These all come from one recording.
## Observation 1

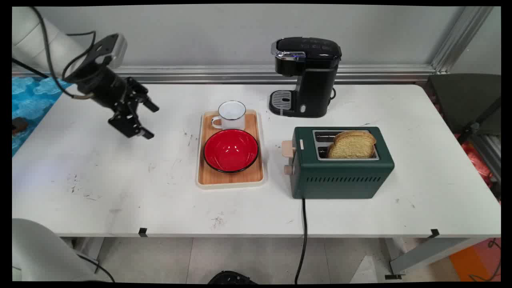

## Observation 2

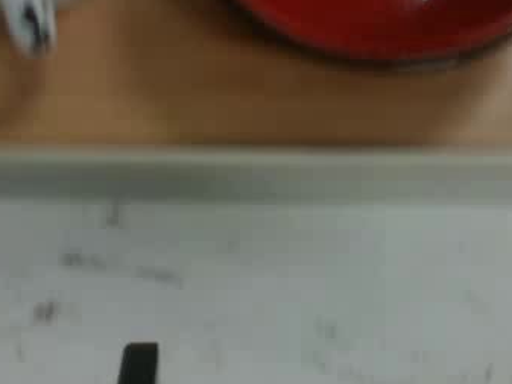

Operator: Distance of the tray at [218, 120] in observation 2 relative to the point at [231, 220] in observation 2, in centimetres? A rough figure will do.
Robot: 4 centimetres
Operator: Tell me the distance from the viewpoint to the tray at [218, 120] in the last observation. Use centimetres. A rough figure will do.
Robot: 38 centimetres
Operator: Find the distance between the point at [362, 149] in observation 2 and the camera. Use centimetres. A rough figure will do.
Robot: 38 centimetres
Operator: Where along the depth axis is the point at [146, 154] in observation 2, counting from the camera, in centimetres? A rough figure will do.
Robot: 38 centimetres
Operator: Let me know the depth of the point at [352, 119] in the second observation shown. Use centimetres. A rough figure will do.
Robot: 38 centimetres
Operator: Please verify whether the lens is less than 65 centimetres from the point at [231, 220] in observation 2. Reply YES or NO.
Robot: YES
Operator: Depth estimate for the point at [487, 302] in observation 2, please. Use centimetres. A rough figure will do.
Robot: 37 centimetres
